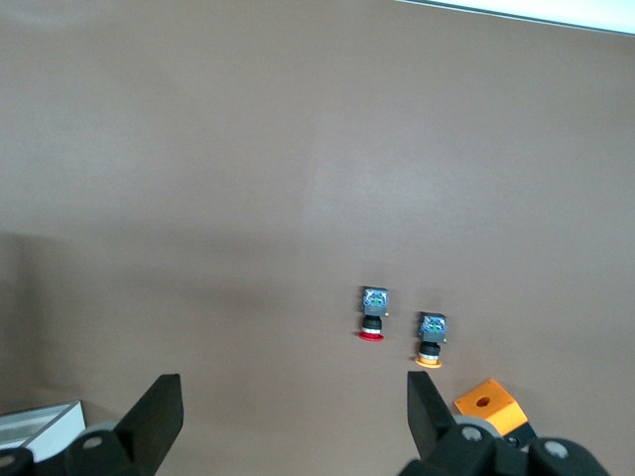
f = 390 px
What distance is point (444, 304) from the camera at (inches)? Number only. 23.1
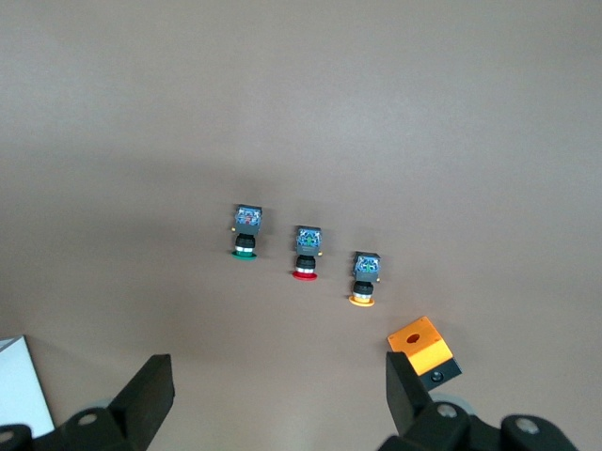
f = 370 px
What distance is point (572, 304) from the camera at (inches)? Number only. 22.7
